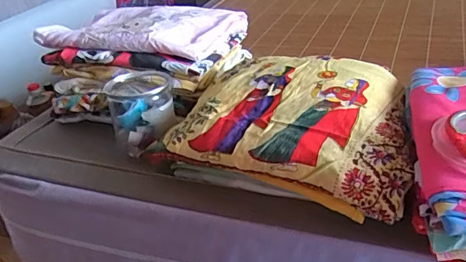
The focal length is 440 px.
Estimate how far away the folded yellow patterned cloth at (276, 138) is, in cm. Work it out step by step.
Opposite edges: (168, 131), (402, 216)
Real size ≈ 31.0 cm
Apparent size = sqrt((402 - 168)^2 + (216 - 131)^2) = 249 px
Depth = focal length * real size / apparent size = 440 * 31.0 / 249 = 54.8 cm
